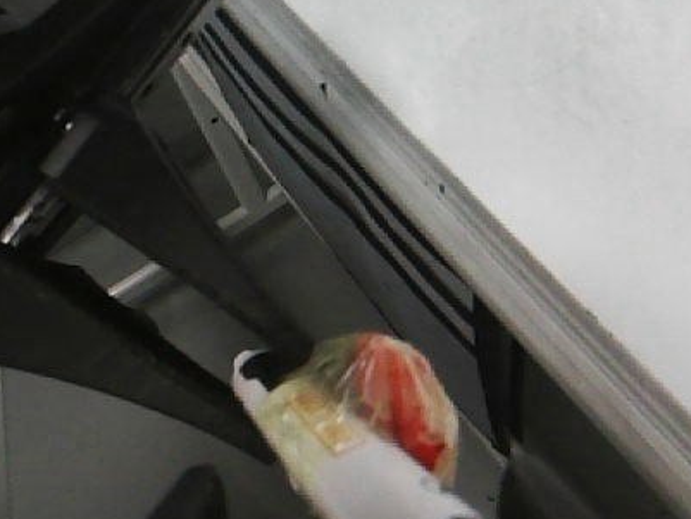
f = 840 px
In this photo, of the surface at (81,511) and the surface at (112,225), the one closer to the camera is the surface at (112,225).
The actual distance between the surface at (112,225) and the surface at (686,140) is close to 129 mm.
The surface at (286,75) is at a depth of 303 mm.
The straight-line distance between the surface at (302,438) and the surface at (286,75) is 203 mm.
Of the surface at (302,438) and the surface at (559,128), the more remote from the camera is the surface at (559,128).
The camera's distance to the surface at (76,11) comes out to 170 mm.
